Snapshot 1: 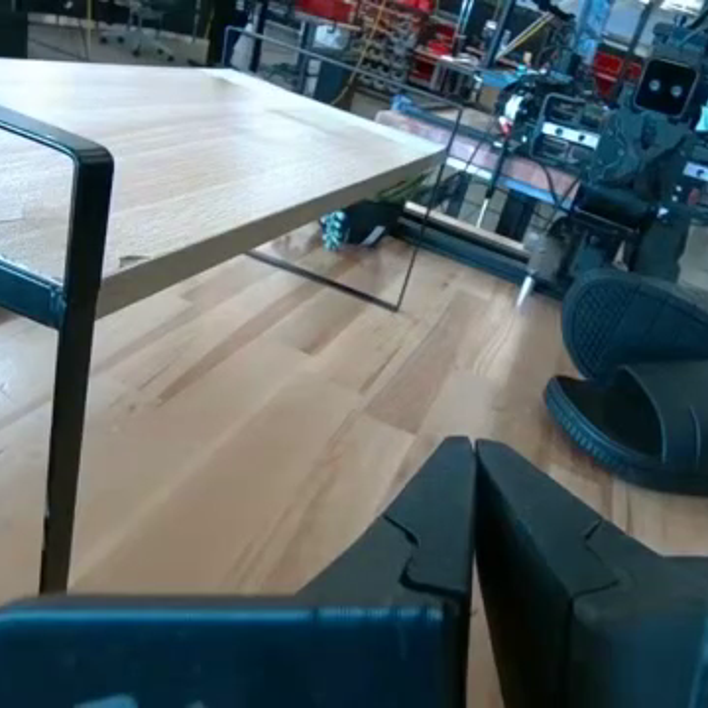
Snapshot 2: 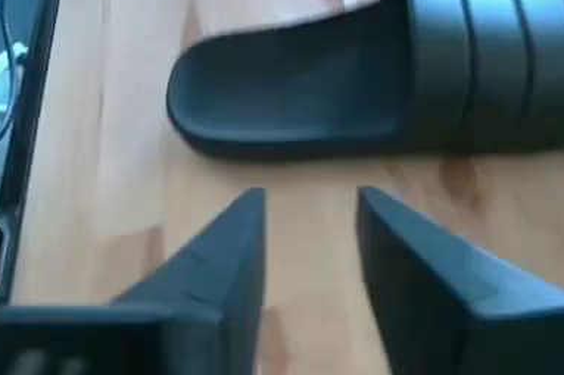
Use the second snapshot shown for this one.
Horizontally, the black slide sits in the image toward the right.
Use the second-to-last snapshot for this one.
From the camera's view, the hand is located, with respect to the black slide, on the left.
